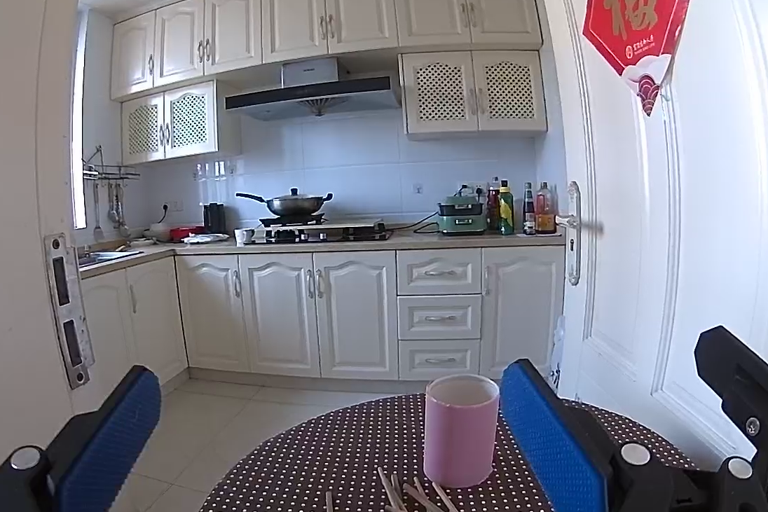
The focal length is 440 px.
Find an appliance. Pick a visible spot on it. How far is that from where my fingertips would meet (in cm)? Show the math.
Where the fingertips would meet: at (330, 357), depth: about 13.1 cm
Appliance: at (462, 215), depth: about 203.1 cm
Forward = object depth - fingertip depth = 203.1 - 13.1 = 190.0 cm
Right of the fingertips: about 63.0 cm
Down from the fingertips: about -17.6 cm
Total distance = sqrt(forward^2 + right^2 + down^2) = sqrt(190.0^2 + 63.0^2 + (-17.6)^2) = 200.9 cm
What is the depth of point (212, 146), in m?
2.414
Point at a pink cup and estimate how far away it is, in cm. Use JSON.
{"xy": [462, 426], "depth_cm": 39.4}
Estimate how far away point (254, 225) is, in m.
2.681
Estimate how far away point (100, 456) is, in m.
0.076
